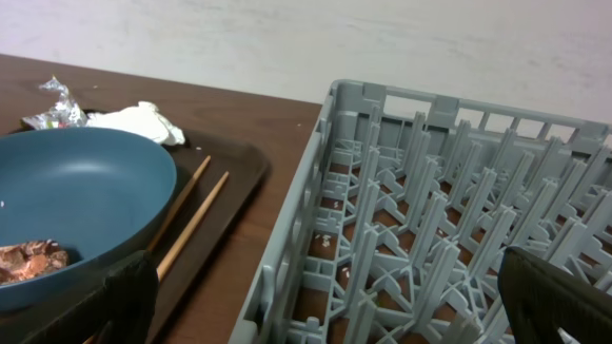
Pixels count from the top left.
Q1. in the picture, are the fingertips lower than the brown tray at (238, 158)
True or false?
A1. true

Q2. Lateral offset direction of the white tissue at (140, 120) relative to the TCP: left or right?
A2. left

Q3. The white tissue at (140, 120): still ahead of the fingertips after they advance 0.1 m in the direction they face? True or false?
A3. true

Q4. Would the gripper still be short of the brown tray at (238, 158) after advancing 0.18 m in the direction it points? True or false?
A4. true

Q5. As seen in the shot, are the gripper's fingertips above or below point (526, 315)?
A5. above

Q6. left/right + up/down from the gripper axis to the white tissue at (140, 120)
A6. left: 0.230 m, down: 0.068 m

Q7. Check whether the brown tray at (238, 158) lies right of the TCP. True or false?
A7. false

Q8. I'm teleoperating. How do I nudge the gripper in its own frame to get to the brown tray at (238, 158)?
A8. left: 0.112 m, down: 0.116 m, forward: 0.317 m

